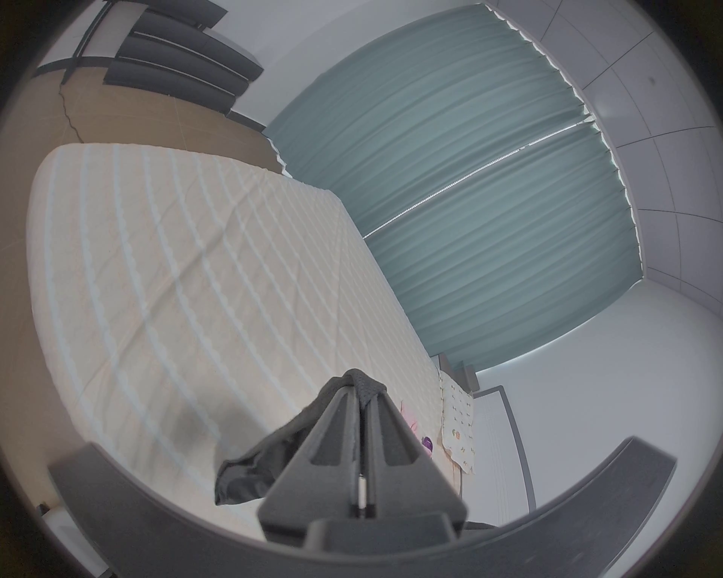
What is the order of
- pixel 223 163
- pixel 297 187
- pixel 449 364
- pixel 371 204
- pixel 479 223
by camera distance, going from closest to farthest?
pixel 223 163 → pixel 297 187 → pixel 479 223 → pixel 371 204 → pixel 449 364

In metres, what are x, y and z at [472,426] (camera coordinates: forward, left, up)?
(1.167, -0.855, -1.050)

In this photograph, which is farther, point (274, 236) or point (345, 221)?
point (345, 221)

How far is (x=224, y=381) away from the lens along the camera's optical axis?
0.28 m

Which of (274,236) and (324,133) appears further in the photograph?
(324,133)

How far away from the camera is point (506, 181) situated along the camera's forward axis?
1.19 meters

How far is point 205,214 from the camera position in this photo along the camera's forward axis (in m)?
0.37

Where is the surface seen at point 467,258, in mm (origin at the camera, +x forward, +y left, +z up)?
(1472, -873, 244)

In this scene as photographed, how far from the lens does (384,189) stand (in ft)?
4.96

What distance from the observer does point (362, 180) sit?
1.55m

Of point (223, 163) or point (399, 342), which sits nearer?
point (223, 163)

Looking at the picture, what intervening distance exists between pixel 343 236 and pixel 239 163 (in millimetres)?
626

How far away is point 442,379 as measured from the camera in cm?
138.0

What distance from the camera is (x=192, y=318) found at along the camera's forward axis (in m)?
0.28

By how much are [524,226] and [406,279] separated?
1.10 metres

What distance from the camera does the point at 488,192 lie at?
1.26 meters

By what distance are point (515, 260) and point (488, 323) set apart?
60.1 cm

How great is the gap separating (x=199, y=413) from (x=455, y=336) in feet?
6.22

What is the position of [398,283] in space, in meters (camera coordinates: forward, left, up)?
(1.716, -0.342, 0.041)

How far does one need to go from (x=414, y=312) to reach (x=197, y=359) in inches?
66.23

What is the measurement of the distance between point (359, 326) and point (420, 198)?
1.21m

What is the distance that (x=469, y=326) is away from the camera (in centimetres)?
163.3

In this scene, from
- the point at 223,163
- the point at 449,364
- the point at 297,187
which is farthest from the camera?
the point at 449,364
